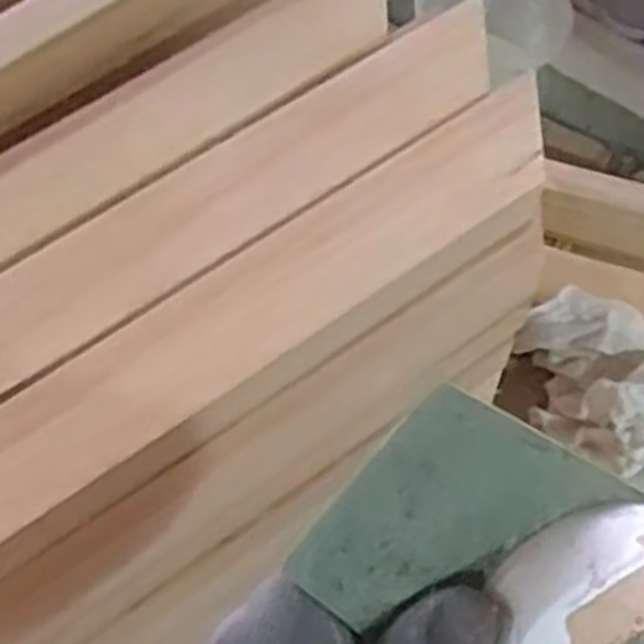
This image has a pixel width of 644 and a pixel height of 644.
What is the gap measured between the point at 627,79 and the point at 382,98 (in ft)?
1.48

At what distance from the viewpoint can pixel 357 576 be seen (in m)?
0.24

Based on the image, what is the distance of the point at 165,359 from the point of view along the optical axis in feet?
1.30

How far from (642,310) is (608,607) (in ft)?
1.71

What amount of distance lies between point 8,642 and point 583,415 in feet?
1.34

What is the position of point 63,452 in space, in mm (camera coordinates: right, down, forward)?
(-97, 49, 368)

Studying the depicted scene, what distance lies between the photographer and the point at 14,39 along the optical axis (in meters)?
0.48

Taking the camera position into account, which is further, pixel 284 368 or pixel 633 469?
pixel 633 469

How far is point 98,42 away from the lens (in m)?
0.48

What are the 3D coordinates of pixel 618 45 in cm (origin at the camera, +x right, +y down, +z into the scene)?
(26.9, -25.0, 87.6)

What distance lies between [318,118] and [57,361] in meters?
0.17

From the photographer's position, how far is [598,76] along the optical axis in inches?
33.17

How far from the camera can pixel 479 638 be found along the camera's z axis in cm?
24.5

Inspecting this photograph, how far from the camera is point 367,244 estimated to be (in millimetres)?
429

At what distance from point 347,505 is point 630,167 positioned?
0.69m

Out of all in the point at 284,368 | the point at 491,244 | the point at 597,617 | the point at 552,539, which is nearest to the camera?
the point at 597,617

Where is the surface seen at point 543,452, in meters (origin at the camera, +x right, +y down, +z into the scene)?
(0.059, 0.035, 0.251)

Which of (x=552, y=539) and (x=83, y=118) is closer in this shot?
(x=552, y=539)

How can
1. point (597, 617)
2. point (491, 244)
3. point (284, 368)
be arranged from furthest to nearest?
point (491, 244), point (284, 368), point (597, 617)

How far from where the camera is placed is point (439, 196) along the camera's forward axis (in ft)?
1.47

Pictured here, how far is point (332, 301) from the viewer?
0.41 m

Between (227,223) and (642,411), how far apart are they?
36.1 centimetres

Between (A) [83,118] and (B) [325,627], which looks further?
(A) [83,118]
